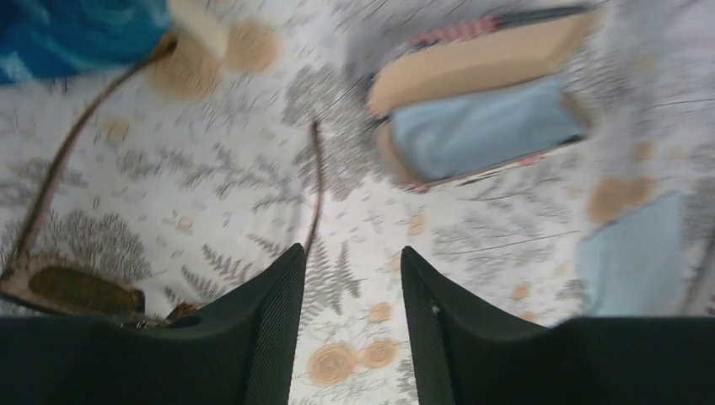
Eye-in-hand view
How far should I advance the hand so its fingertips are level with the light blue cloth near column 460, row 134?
~116 mm
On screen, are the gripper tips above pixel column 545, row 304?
yes
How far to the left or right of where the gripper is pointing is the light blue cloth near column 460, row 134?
right by 72 mm
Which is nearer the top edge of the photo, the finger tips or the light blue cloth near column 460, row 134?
the light blue cloth near column 460, row 134
